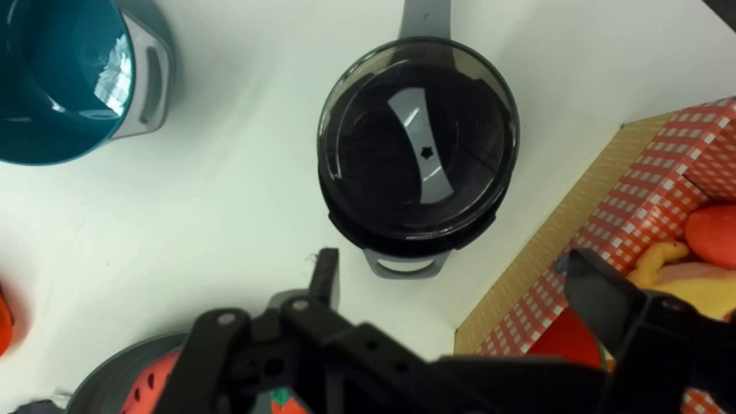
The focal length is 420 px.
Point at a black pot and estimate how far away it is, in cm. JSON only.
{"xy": [411, 246], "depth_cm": 25.7}
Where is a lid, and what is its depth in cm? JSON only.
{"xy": [368, 167], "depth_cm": 23.3}
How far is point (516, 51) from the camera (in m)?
0.31
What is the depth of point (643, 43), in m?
0.31
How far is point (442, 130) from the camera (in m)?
0.23
